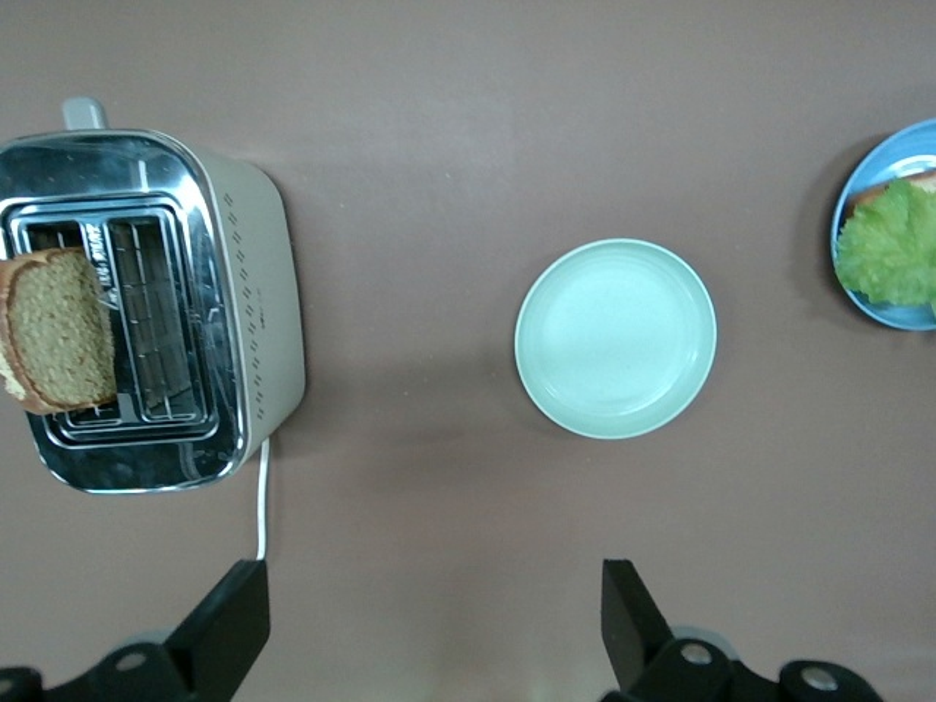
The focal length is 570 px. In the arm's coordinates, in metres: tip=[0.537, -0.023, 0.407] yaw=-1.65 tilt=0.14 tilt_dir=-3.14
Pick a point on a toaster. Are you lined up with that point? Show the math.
Toaster: pixel (180, 230)
Spot straight below the gripper: (457, 325)
Error right in the image ≈ -0.176 m
Error up in the image ≈ 0.097 m
Image right, in the arm's axes = (cos(yaw), sin(yaw)) = (cos(-1.65), sin(-1.65)) = (-0.079, -0.997)
Image up, in the arm's axes = (-sin(yaw), cos(yaw)) = (0.997, -0.079)
Move = error right × image right + error up × image up = -0.176 × (-0.079, -0.997) + 0.097 × (0.997, -0.079) = (0.111, 0.168) m
New position = tip + move = (0.537, -0.023) + (0.111, 0.168) = (0.648, 0.145) m
Length of the move = √(0.111² + 0.168²) = 0.201 m
Lined up (within 0.02 m)? 0.201 ≥ 0.02, so no
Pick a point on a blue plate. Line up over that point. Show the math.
Blue plate: pixel (616, 322)
Spot straight below the gripper: (457, 325)
Error right in the image ≈ 0.158 m
Error up in the image ≈ 0.001 m
Image right, in the arm's axes = (cos(yaw), sin(yaw)) = (cos(-1.65), sin(-1.65)) = (-0.079, -0.997)
Image up, in the arm's axes = (-sin(yaw), cos(yaw)) = (0.997, -0.079)
Move = error right × image right + error up × image up = 0.158 × (-0.079, -0.997) + 0.001 × (0.997, -0.079) = (-0.011, -0.158) m
New position = tip + move = (0.537, -0.023) + (-0.011, -0.158) = (0.526, -0.181) m
Length of the move = √((-0.011)² + (-0.158)²) = 0.158 m
Lined up to begin with (within 0.02 m)? 0.158 ≥ 0.02, so no
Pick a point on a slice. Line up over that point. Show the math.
Slice: pixel (56, 342)
Spot straight below the gripper: (457, 325)
Error right in the image ≈ -0.256 m
Error up in the image ≈ 0.029 m (measured in the arm's xy plane; from this camera angle, the point appears below the landing spot)
Image right, in the arm's axes = (cos(yaw), sin(yaw)) = (cos(-1.65), sin(-1.65)) = (-0.079, -0.997)
Image up, in the arm's axes = (-sin(yaw), cos(yaw)) = (0.997, -0.079)
Move = error right × image right + error up × image up = -0.256 × (-0.079, -0.997) + 0.029 × (0.997, -0.079) = (0.049, 0.253) m
New position = tip + move = (0.537, -0.023) + (0.049, 0.253) = (0.586, 0.230) m
Length of the move = √(0.049² + 0.253²) = 0.258 m
Lined up to begin with (within 0.02 m)? 0.258 ≥ 0.02, so no
